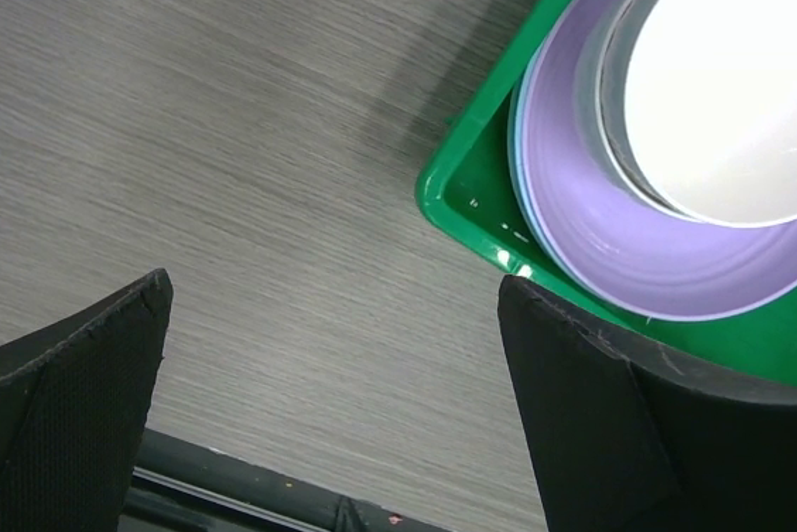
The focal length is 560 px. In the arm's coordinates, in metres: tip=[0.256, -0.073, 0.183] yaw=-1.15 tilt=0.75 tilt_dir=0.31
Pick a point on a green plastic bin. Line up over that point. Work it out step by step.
Green plastic bin: at (467, 195)
Spot straight below the gripper: (312, 213)
Offset right in the picture ≈ 0.085 m
Offset up in the picture ≈ 0.010 m
Picture right, in the arm's axes = (cos(yaw), sin(yaw)) = (cos(-1.15), sin(-1.15)) = (0.408, -0.913)
Picture up, in the arm's axes = (-sin(yaw), cos(yaw)) = (0.913, 0.408)
Move = offset right · picture right + offset up · picture up = 0.085 · (0.408, -0.913) + 0.010 · (0.913, 0.408) = (0.044, -0.074) m
New position = tip + move = (0.256, -0.073) + (0.044, -0.074) = (0.300, -0.147) m
Length of the move = √(0.044² + (-0.074)²) = 0.086 m
Already lined up (within 0.02 m)? 0.086 ≥ 0.02, so no
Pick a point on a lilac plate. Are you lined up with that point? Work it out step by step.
Lilac plate: at (657, 265)
Spot straight below the gripper: (312, 213)
Offset right in the picture ≈ 0.185 m
Offset up in the picture ≈ -0.026 m
Picture right, in the arm's axes = (cos(yaw), sin(yaw)) = (cos(-1.15), sin(-1.15)) = (0.408, -0.913)
Picture up, in the arm's axes = (-sin(yaw), cos(yaw)) = (0.913, 0.408)
Move = offset right · picture right + offset up · picture up = 0.185 · (0.408, -0.913) + (-0.026) · (0.913, 0.408) = (0.052, -0.180) m
New position = tip + move = (0.256, -0.073) + (0.052, -0.180) = (0.308, -0.253) m
Length of the move = √(0.052² + (-0.180)²) = 0.187 m
Lined up (within 0.02 m)? 0.187 ≥ 0.02, so no
